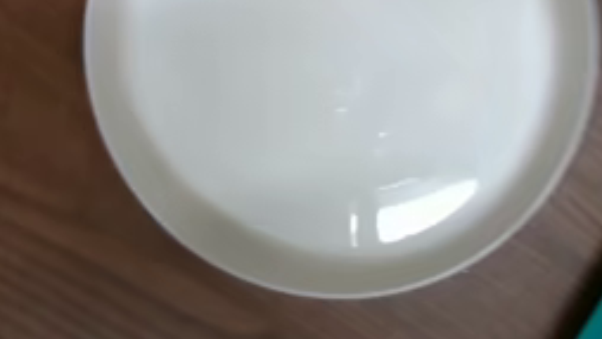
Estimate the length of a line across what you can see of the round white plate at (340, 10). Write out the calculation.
Physical size ≈ 18.5 cm
Edges: (86, 40), (596, 40)
Size in pixels = 596 - 86 = 510 px
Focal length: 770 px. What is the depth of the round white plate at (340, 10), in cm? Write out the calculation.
Depth = focal length * physical size / size in pixels = 770 * 18.5 / 510 = 27.9 cm
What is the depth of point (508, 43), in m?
0.296
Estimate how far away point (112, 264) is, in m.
0.303
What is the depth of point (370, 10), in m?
0.295
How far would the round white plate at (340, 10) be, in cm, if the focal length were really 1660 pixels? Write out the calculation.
Depth = focal length * physical size / size in pixels = 1660 * 18.5 / 510 = 60.2 cm
